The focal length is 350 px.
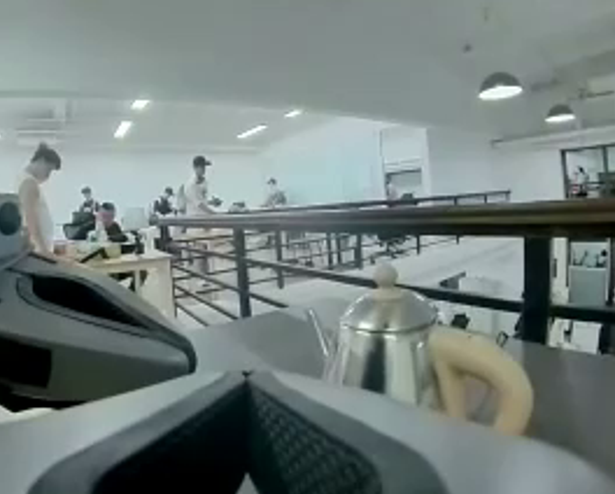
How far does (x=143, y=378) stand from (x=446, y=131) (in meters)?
6.11

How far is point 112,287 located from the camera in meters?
0.18

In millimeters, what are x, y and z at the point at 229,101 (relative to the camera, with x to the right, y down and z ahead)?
(-830, -1586, 3542)

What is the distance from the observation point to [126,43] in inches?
105.22

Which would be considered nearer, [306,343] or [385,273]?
[385,273]

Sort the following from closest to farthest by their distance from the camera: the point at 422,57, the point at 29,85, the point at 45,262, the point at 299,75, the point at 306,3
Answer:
the point at 45,262
the point at 29,85
the point at 306,3
the point at 299,75
the point at 422,57

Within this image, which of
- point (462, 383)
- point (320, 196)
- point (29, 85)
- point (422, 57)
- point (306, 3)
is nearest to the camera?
point (462, 383)

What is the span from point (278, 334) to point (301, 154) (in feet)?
17.85

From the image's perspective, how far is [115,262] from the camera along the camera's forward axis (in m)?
2.23

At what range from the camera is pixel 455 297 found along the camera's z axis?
0.95 m

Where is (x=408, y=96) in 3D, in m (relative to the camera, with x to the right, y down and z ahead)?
(1.519, -2.141, 4.793)

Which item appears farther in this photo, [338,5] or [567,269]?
[567,269]

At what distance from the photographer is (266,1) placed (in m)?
3.12

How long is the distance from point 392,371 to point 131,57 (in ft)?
11.60

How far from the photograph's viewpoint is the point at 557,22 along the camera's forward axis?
3796mm

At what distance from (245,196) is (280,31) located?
3.08m

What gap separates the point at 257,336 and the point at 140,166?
6236mm

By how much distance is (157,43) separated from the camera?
9.279 ft

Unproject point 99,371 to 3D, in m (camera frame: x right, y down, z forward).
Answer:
(-0.087, 0.056, 0.132)

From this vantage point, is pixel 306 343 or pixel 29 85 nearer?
pixel 306 343

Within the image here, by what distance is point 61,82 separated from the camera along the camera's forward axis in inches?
96.67

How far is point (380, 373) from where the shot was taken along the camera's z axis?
1.078 feet

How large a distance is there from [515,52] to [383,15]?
96.05 inches
